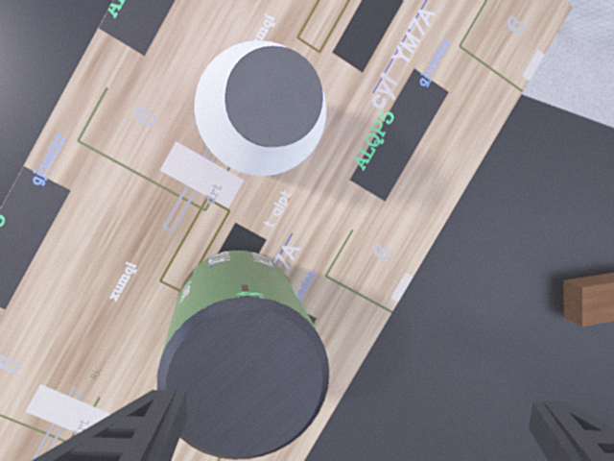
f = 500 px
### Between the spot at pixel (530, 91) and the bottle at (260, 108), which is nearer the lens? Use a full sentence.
Depth-wise, of the bottle at (260, 108) and the spot at pixel (530, 91), the nearer is the bottle at (260, 108).

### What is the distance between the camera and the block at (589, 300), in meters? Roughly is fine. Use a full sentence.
Looking through the camera, the block at (589, 300) is about 0.34 m away.

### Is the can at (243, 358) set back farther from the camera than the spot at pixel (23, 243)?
No

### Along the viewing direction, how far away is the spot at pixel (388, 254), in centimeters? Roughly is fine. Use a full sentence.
The range from the camera to the spot at pixel (388, 254) is 33 cm.

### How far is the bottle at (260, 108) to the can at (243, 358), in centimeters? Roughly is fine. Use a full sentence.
The distance of the bottle at (260, 108) from the can at (243, 358) is about 11 cm.

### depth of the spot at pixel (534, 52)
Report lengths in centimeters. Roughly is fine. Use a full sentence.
In this image, the depth of the spot at pixel (534, 52) is roughly 33 cm.

